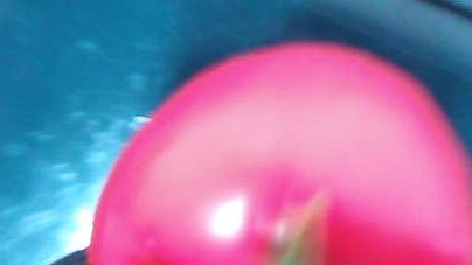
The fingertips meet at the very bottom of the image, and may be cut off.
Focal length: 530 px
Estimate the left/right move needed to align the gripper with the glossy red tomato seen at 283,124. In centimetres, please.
0.4 centimetres left
